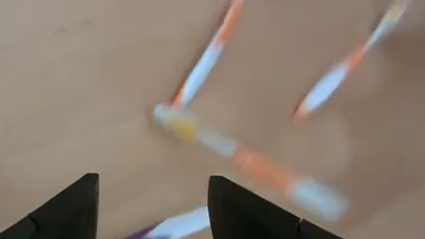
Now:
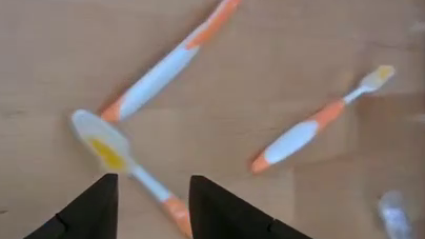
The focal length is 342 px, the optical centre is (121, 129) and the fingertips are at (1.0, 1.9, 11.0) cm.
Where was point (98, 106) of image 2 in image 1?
[168, 100]
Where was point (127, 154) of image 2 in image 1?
[197, 125]
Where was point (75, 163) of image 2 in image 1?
[163, 140]
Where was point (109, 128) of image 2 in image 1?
[179, 112]
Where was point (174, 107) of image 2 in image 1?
[220, 87]
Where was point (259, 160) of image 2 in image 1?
[301, 108]
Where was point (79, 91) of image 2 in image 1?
[152, 93]
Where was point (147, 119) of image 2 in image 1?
[206, 98]
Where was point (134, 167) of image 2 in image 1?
[202, 134]
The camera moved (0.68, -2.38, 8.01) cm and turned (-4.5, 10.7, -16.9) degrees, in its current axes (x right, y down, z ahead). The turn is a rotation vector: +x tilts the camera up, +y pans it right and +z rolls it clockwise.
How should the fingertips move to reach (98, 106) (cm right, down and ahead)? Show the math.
Match in image 1: (168, 100)
Lens distortion: small
Without the rotation = (168, 100) rotated by (4.5, -10.7, 16.9) degrees = (115, 79)
Shift in y = 79 - 106 = -27 px
Pixels from centre = 79 - 129 = -50 px
Depth = (focal length × move down - pixels from centre × move ahead) / shift = (342 × (-2.38) - (-50) × 8.01) / (-27) = (-813.96 - (-400.5)) / (-27) = -413.46 / (-27) = 15.3 cm
Right of the camera = (x - centre x) × depth / focal length = (98 - 121) × 15.3 / 342 = -1.0 cm
Down from the camera = (y - centre y) × depth / focal length = (106 - 129) × 15.3 / 342 = -1.0 cm
Offset = (right, down, depth) - fingertips = (-1.0, -1.0, 15.3) - (1.0, 1.9, 11.0) = (-2.0, -2.9, 4.3) cm
Between the fingers? no
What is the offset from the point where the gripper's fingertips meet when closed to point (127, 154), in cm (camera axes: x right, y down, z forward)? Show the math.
Match in image 1: (197, 125)
Lens distortion: small
Without the rotation = (197, 125) rotated by (4.5, -10.7, 16.9) degrees = (135, 111)
Shift in y = 111 - 154 = -43 px
Pixels from centre = 111 - 129 = -18 px
Depth = (focal length × move down - pixels from centre × move ahead) / shift = (342 × (-2.38) - (-18) × 8.01) / (-43) = (-813.96 - (-144.18)) / (-43) = -669.78 / (-43) = 15.6 cm
Right of the camera = (x - centre x) × depth / focal length = (127 - 121) × 15.6 / 342 = 0.3 cm
Down from the camera = (y - centre y) × depth / focal length = (154 - 129) × 15.6 / 342 = 1.1 cm
Offset = (right, down, depth) - fingertips = (0.3, 1.1, 15.6) - (1.0, 1.9, 11.0) = (-0.7, -0.8, 4.6) cm
Between the fingers? no
